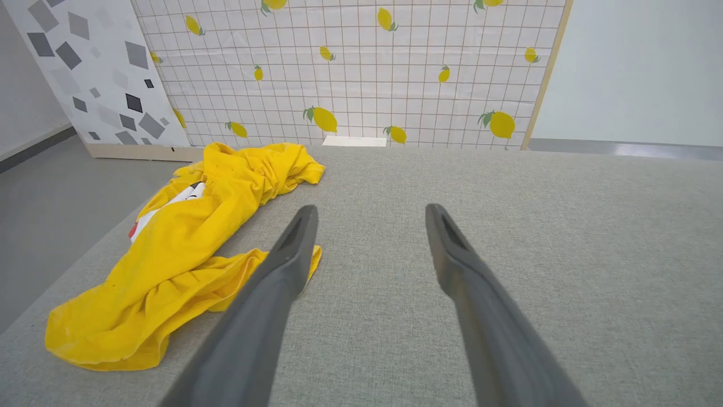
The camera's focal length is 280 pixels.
Prompt: Distance of point (x=402, y=70) from the lens? [mm]
Response: 829 millimetres

Prompt: Measure how far point (x=143, y=128) and point (x=329, y=192) are from each other. [mm]
Response: 1140 millimetres

Prompt: which is deeper point (x=521, y=145) or point (x=143, y=128)
Response: Point (x=143, y=128)

Prompt: Depth comparison between point (x=232, y=235) and point (x=379, y=328): which is farther?
Response: Point (x=232, y=235)

Prompt: Would point (x=354, y=256) be more than 600 millimetres from the camera in this shot? Answer yes or no.
Response: No

Prompt: How far away does point (x=329, y=192) sit from the point where this was shot? [mm]
Response: 337 millimetres

